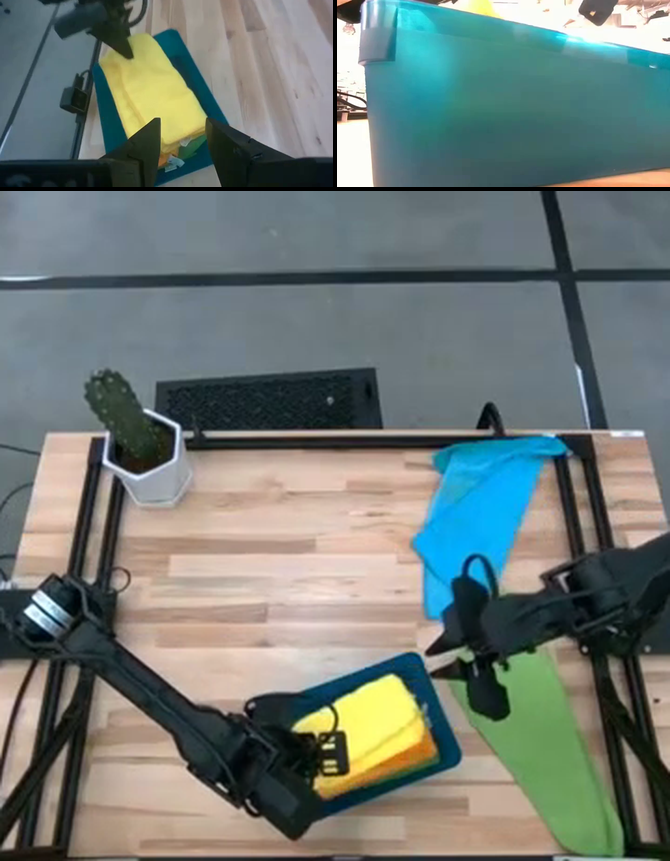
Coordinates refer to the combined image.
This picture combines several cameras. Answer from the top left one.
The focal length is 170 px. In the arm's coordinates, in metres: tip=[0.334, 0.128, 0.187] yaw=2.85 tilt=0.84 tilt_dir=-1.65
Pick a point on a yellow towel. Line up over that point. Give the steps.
Yellow towel: at (153, 88)
Spot straight below the gripper: (200, 155)
Offset right in the image: about -0.060 m
Offset up in the image: about 0.092 m
Image right, in the arm's axes = (cos(yaw), sin(yaw)) = (cos(2.85), sin(2.85)) = (-0.958, 0.287)
Image up, in the arm's axes = (-sin(yaw), cos(yaw)) = (-0.287, -0.958)
Move = offset right * image right + offset up * image up = -0.060 * (-0.958, 0.287) + 0.092 * (-0.287, -0.958) = (0.031, -0.105) m
New position = tip + move = (0.334, 0.128) + (0.031, -0.105) = (0.365, 0.023) m
Distance to move = sqrt(0.031^2 + (-0.105)^2) = 0.109 m
Already lined up (within 0.02 m)? 0.109 >= 0.02, so no
